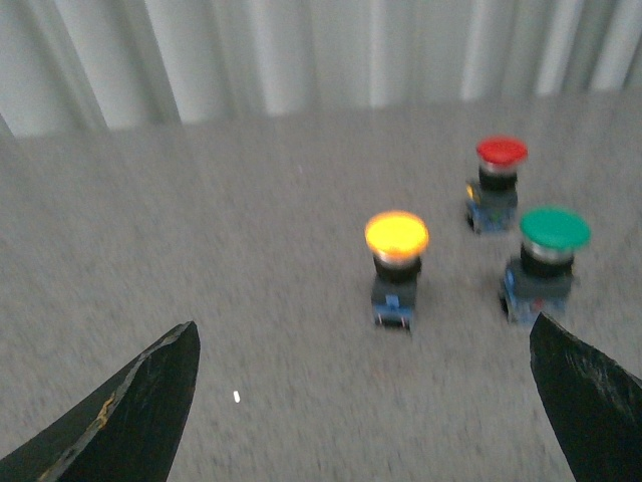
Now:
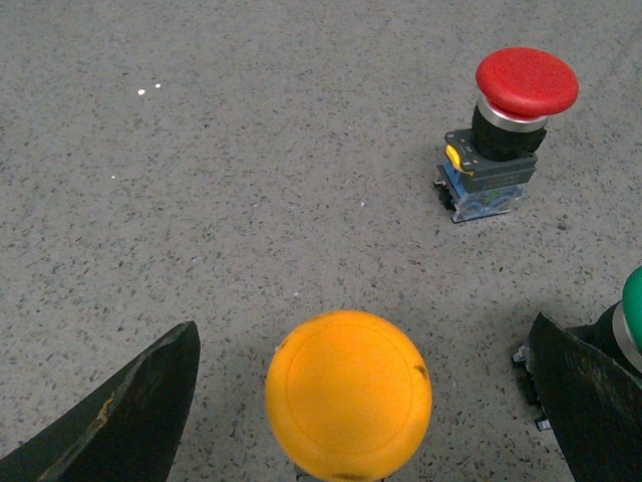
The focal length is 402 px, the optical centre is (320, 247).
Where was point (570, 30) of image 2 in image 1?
[576, 144]
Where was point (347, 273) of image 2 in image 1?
hidden
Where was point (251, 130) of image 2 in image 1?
[361, 187]
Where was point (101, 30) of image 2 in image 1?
[280, 141]
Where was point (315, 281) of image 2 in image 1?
hidden
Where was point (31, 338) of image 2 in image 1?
[245, 262]
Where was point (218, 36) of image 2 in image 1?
[345, 144]
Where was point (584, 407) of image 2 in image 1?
on the gripper
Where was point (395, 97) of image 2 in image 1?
[448, 175]
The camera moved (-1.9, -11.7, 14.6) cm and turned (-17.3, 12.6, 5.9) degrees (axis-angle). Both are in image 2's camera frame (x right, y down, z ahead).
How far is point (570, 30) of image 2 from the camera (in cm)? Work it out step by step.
In image 1: (576, 144)
Lens distortion: small
Without the rotation = (576, 144) rotated by (17.3, -12.6, -5.9) degrees = (472, -4)
Shift in x = 472 - 570 = -98 px
Pixels from centre = 472 - 320 = 152 px
Depth = (focal length * move right - pixels from centre * move ahead) / shift = (402 * (-1.9) - 152 * 14.6) / (-98) = (-763.8 - 2219.2) / (-98) = -2983 / (-98) = 30.4 cm
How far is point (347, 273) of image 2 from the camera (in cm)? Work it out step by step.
In image 1: hidden, so can't triangulate
Depth ≈ 18.9 cm
